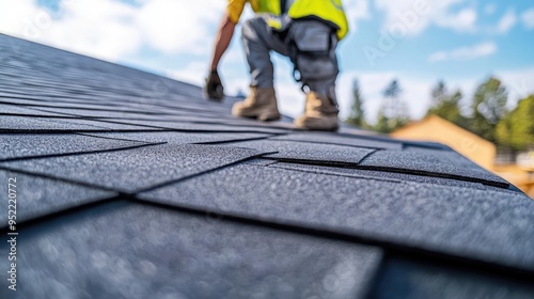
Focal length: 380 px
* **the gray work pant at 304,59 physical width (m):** 0.48
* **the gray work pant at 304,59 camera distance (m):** 1.85
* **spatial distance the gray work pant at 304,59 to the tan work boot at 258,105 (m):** 0.42
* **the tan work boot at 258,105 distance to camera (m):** 2.16
